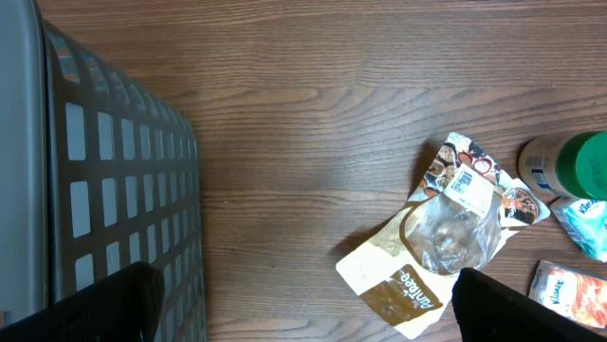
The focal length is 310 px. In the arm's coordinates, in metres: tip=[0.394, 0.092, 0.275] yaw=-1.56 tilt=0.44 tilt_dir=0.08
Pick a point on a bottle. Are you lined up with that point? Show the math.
Bottle: at (563, 158)
Spot straight below the gripper: (311, 196)
Offset right in the image ≈ 0.243 m
Offset up in the image ≈ 0.047 m
Image right, in the arm's axes = (cos(yaw), sin(yaw)) = (cos(-1.56), sin(-1.56)) = (0.011, -1.000)
Image up, in the arm's axes = (-sin(yaw), cos(yaw)) = (1.000, 0.011)
Move = offset right × image right + offset up × image up = 0.243 × (0.011, -1.000) + 0.047 × (1.000, 0.011) = (0.050, -0.242) m
Target = tip + move = (0.394, 0.092) + (0.050, -0.242) = (0.444, -0.150) m
Length of the move = √(0.050² + (-0.242)²) = 0.247 m
Lined up (within 0.02 m)? 0.247 ≥ 0.02, so no
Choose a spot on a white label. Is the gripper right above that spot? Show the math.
White label: at (469, 190)
Spot straight below the gripper: (311, 196)
Offset right in the image ≈ 0.165 m
Offset up in the image ≈ 0.013 m
Image right, in the arm's axes = (cos(yaw), sin(yaw)) = (cos(-1.56), sin(-1.56)) = (0.011, -1.000)
Image up, in the arm's axes = (-sin(yaw), cos(yaw)) = (1.000, 0.011)
Move = offset right × image right + offset up × image up = 0.165 × (0.011, -1.000) + 0.013 × (1.000, 0.011) = (0.015, -0.165) m
Target = tip + move = (0.394, 0.092) + (0.015, -0.165) = (0.409, -0.073) m
Length of the move = √(0.015² + (-0.165)²) = 0.166 m
Lined up (within 0.02 m)? 0.166 ≥ 0.02, so no
